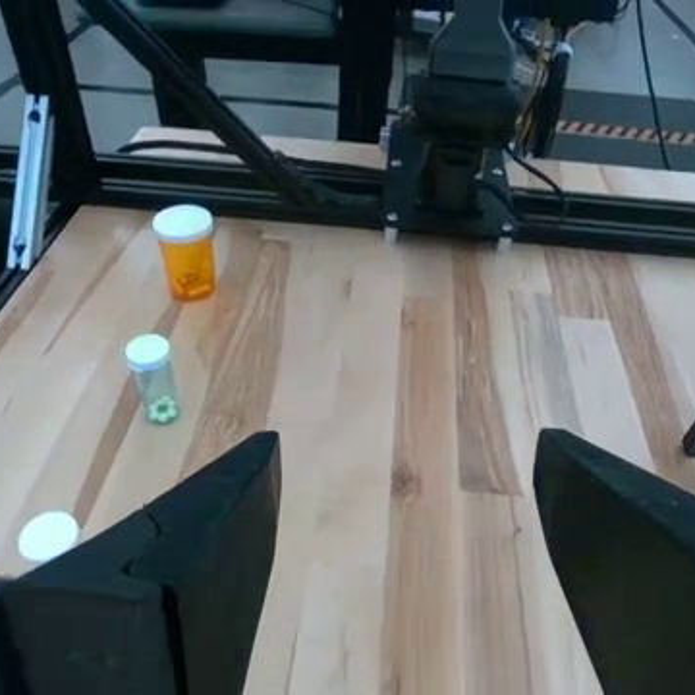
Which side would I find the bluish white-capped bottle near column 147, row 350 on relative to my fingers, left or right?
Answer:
left
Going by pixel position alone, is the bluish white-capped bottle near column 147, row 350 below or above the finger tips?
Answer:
above
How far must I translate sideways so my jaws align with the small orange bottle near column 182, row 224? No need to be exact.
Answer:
14 centimeters left
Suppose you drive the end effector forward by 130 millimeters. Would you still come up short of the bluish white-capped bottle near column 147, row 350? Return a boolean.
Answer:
true
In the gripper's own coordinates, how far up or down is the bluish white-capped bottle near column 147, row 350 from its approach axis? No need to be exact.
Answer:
8 centimeters down
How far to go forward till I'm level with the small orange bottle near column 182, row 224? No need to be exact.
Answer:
approximately 39 centimeters
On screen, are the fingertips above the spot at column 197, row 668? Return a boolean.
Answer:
true
